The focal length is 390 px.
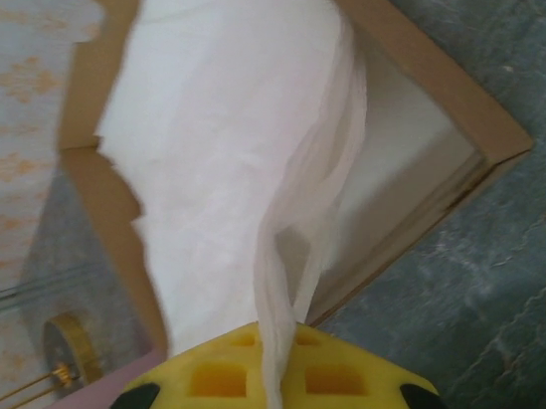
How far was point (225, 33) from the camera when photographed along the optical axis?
19.4cm

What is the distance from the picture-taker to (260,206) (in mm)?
188

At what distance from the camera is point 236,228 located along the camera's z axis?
19.9 centimetres

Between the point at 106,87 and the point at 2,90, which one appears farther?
the point at 2,90

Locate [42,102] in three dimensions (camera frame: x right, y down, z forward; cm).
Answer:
(-23.8, -10.5, 39.9)

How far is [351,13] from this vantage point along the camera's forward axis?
4.48 inches

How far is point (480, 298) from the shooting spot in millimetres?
160

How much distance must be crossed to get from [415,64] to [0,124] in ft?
1.418

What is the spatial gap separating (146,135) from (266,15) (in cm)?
12.3

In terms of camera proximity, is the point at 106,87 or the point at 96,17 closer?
the point at 96,17

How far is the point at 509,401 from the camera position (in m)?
0.161

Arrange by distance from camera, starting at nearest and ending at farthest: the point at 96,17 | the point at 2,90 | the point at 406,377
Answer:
the point at 406,377
the point at 96,17
the point at 2,90

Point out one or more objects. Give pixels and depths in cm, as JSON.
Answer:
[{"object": "white napkin", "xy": [226, 128], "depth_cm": 20.4}]

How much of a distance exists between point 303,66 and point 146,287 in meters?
0.172

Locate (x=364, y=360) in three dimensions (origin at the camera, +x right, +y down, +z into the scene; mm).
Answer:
(17, 29, 71)

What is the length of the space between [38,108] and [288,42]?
34.2 cm

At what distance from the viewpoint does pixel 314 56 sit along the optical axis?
167 millimetres

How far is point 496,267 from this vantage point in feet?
0.504
